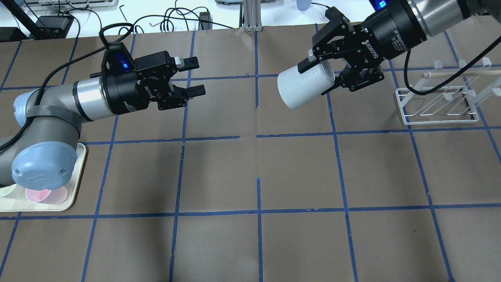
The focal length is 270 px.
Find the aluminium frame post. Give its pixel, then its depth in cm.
(252, 8), 96.8 cm
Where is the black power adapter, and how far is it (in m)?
(206, 16), 1.217 m
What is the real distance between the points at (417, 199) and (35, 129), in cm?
89.6
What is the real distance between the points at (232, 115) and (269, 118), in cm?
12.7
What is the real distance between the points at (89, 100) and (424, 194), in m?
0.86
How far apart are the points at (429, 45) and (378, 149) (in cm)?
47.6
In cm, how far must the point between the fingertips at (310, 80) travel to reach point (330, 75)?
3.6
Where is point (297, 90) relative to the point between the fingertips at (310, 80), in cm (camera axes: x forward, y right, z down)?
-2.0, -2.6, 2.1
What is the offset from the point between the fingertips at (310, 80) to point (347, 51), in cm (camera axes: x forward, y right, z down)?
-7.2, 4.2, -2.9
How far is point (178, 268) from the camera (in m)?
0.74
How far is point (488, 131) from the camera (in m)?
0.85
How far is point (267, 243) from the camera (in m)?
0.75
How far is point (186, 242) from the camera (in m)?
0.77
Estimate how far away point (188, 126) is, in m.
0.91
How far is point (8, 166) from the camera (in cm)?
40.2
